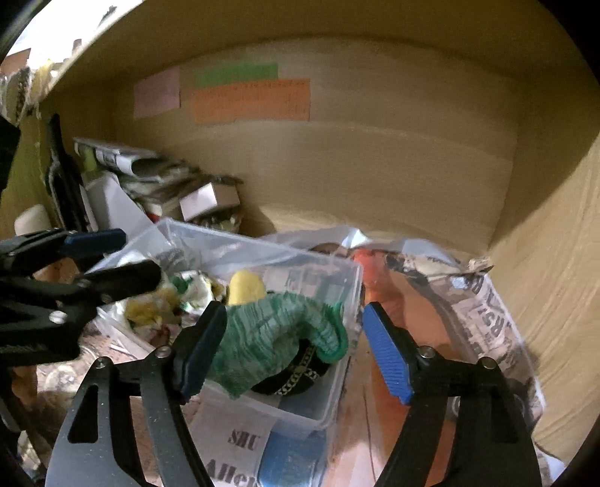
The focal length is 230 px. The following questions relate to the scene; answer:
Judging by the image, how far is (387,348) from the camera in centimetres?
8.3

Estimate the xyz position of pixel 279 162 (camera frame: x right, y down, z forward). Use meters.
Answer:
(-0.023, -0.129, 0.330)

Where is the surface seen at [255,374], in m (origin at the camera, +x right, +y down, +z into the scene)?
(-0.022, 0.070, 0.115)

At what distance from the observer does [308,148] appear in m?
0.307

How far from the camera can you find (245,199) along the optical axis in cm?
38.0

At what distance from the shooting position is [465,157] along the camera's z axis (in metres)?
0.234

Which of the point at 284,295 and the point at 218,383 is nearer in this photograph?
the point at 218,383

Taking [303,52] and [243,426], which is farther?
[303,52]

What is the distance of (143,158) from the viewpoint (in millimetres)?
281

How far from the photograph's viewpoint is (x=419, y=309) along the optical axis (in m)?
0.254

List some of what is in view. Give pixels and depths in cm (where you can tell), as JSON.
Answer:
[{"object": "dark bottle", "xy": [66, 176]}, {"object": "small white box", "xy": [208, 202], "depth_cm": 31.6}, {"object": "clear plastic bin", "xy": [338, 378]}, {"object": "green-and-white knitted cloth", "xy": [274, 337], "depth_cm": 12.5}]

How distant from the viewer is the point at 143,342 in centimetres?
12.4

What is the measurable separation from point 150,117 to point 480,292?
2.201 feet

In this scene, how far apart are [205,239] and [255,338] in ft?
0.579

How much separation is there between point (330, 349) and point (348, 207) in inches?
9.50

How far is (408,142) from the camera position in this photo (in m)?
0.256

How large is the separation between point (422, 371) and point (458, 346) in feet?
0.697

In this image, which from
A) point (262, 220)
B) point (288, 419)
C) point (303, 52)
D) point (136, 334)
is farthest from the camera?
point (262, 220)
